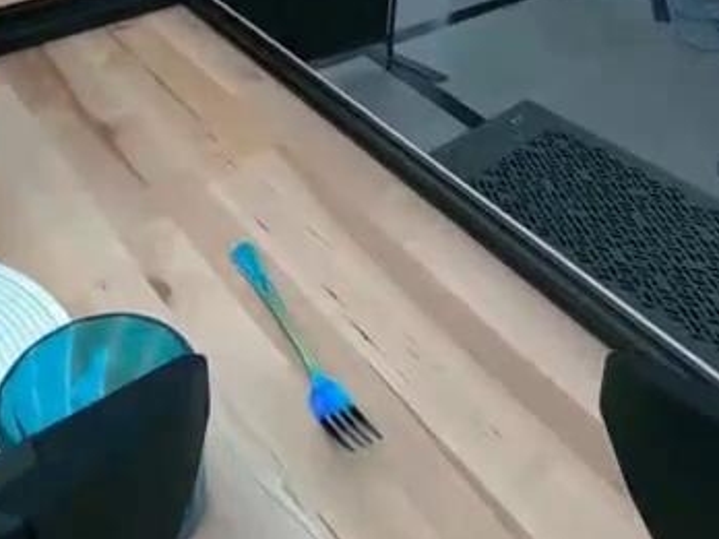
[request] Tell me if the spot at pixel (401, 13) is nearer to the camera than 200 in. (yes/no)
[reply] Yes
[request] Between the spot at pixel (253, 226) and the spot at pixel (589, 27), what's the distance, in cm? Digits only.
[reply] 219.9
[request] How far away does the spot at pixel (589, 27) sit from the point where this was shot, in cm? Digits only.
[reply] 236.8
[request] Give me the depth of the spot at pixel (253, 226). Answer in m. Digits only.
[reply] 0.535
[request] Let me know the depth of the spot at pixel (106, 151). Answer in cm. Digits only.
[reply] 59.7
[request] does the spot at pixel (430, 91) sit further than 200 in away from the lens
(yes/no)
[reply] No
